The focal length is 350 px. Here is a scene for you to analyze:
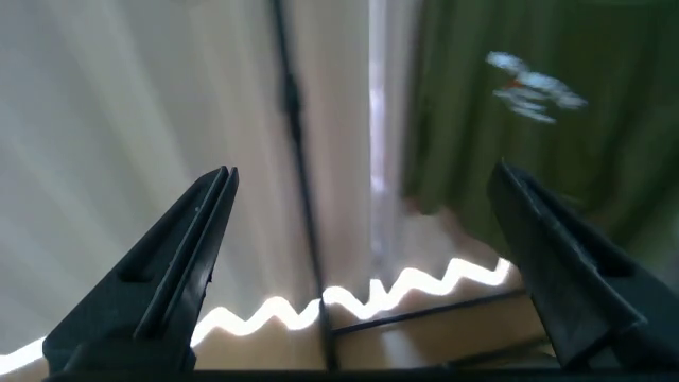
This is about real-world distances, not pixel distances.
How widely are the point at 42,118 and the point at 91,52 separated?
0.496ft

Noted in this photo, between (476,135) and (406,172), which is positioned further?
(406,172)

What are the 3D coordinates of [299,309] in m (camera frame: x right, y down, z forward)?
(-0.120, 0.382, 1.121)

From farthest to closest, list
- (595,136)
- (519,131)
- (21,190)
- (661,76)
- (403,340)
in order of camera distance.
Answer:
(403,340) → (21,190) → (519,131) → (595,136) → (661,76)

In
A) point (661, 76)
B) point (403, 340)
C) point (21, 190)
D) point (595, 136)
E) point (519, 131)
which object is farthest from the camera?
point (403, 340)

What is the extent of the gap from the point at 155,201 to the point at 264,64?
0.429 meters

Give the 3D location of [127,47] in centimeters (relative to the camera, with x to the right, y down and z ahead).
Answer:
(-32.2, -22.1, 53.4)

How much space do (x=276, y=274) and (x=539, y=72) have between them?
0.840 meters

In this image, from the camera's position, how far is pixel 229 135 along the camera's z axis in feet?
2.328

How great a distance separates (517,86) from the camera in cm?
55.5

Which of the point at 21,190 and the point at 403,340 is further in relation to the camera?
the point at 403,340

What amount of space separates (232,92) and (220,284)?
1.953ft

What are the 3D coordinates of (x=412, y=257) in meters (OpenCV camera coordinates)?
(0.237, 0.211, 1.101)

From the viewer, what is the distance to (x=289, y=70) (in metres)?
0.449

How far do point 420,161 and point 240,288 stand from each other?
625 millimetres

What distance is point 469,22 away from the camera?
560 millimetres

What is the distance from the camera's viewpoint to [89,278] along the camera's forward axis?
35.28 inches

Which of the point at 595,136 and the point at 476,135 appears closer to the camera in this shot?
the point at 595,136

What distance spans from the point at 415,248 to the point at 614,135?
26.24 inches

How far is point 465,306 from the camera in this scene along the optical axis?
3.661ft

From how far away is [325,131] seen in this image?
756 mm

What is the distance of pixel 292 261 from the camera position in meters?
0.974

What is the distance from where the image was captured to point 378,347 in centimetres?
104.3
